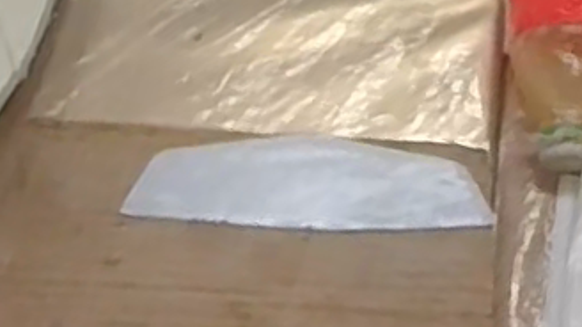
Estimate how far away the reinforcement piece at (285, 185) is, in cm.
54.9
